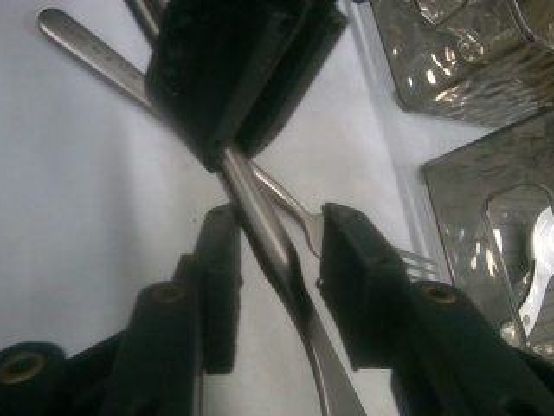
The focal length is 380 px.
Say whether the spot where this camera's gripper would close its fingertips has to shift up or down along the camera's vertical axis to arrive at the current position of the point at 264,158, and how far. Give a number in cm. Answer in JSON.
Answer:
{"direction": "up", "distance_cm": 2.9}

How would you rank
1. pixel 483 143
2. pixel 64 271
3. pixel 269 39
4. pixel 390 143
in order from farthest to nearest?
pixel 390 143
pixel 483 143
pixel 64 271
pixel 269 39

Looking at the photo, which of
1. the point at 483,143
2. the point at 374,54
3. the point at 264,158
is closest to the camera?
the point at 264,158

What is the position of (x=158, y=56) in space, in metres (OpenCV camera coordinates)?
(-0.024, -0.031, 0.075)

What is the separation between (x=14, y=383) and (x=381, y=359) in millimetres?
64

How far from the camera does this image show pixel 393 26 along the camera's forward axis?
25.0 centimetres

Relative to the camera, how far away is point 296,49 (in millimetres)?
79

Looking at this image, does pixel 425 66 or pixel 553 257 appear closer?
pixel 425 66

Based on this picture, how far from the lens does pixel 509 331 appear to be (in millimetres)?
199

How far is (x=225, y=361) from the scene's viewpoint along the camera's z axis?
0.238ft

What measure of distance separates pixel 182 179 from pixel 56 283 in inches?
2.24

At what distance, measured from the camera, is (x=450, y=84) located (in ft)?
0.755

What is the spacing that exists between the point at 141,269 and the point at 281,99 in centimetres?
7.6

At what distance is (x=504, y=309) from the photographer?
20.1 cm

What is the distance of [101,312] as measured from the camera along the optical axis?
0.113m

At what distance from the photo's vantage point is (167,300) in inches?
2.46

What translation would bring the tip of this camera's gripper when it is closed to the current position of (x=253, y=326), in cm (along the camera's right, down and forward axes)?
(-0.9, 3.9, 3.0)

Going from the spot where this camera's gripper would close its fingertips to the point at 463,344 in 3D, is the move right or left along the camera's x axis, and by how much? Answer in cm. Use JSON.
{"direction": "right", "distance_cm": 2.7}

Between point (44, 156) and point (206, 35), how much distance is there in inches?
3.18

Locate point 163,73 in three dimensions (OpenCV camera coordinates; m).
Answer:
(-0.023, -0.028, 0.076)

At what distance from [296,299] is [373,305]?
0.020 metres

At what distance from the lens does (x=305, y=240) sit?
0.171 metres

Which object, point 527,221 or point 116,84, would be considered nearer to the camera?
point 116,84

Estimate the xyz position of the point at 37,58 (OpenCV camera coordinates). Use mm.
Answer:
(-83, -52, 123)

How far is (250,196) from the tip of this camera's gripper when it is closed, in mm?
24

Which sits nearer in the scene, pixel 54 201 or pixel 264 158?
pixel 54 201
